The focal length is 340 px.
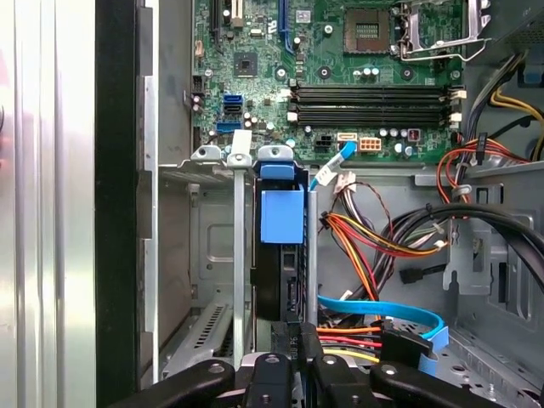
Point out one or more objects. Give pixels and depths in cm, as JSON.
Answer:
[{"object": "metal drive cage", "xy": [240, 255], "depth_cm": 17.1}, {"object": "disk", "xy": [280, 255], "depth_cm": 17.0}]

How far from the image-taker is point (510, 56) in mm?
290

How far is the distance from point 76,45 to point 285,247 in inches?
12.11

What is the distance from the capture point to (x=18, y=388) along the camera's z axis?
1.083ft

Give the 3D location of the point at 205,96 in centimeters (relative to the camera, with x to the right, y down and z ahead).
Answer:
(-6.0, -10.1, 30.2)

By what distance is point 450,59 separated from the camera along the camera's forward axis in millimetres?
296

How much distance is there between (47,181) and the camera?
327mm

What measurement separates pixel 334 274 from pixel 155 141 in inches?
8.59

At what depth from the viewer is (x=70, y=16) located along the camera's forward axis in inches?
12.71

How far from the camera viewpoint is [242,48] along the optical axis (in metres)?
0.30

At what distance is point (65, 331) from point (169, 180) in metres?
0.21

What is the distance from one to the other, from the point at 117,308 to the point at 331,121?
0.23 metres

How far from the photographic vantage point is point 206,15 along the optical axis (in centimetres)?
30.3

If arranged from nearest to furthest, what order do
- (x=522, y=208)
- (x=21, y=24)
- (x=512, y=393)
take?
(x=512, y=393)
(x=522, y=208)
(x=21, y=24)

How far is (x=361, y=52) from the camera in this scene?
0.981ft

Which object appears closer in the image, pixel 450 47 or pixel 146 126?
pixel 146 126

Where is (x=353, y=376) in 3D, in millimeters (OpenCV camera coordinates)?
(25, 51, 101)

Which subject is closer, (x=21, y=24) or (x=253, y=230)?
(x=253, y=230)
